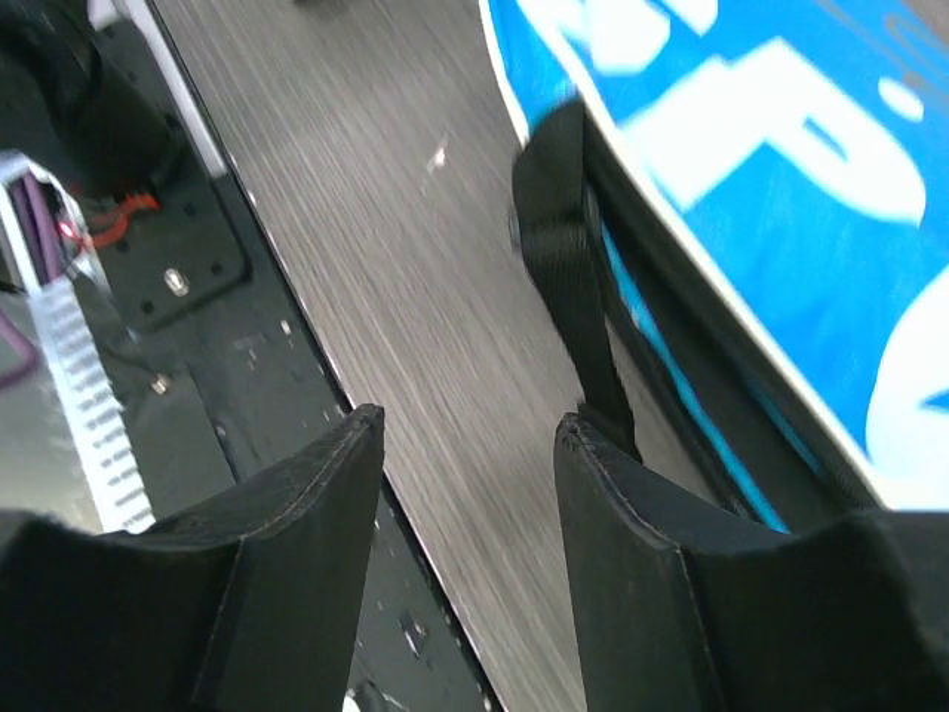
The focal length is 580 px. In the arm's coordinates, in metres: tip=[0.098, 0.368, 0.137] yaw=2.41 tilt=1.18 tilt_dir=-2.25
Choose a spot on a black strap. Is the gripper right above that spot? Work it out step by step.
Black strap: pixel (558, 223)
Going straight down, the gripper lands at: (504, 474)
Offset right in the picture ≈ 0.025 m
Offset up in the picture ≈ 0.050 m
Picture right, in the arm's axes = (cos(yaw), sin(yaw)) = (cos(2.41), sin(2.41)) = (-0.744, 0.668)
Picture up, in the arm's axes = (-sin(yaw), cos(yaw)) = (-0.668, -0.744)
Move = offset right × picture right + offset up × picture up = 0.025 × (-0.744, 0.668) + 0.050 × (-0.668, -0.744) = (-0.052, -0.021) m
New position = tip + move = (0.098, 0.368) + (-0.052, -0.021) = (0.046, 0.347) m
Distance to move = √((-0.052)² + (-0.021)²) = 0.056 m
Lined up (within 0.02 m)? 0.056 ≥ 0.02, so no
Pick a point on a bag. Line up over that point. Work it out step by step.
Bag: pixel (752, 147)
Going straight down, the gripper lands at: (504, 474)
Offset right in the picture ≈ 0.082 m
Offset up in the picture ≈ 0.078 m
Picture right, in the arm's axes = (cos(yaw), sin(yaw)) = (cos(2.41), sin(2.41)) = (-0.744, 0.668)
Picture up, in the arm's axes = (-sin(yaw), cos(yaw)) = (-0.668, -0.744)
Move = offset right × picture right + offset up × picture up = 0.082 × (-0.744, 0.668) + 0.078 × (-0.668, -0.744) = (-0.113, -0.003) m
New position = tip + move = (0.098, 0.368) + (-0.113, -0.003) = (-0.015, 0.365) m
Distance to move = √((-0.113)² + (-0.003)²) = 0.113 m
Lined up to begin with (within 0.02 m)? 0.113 ≥ 0.02, so no
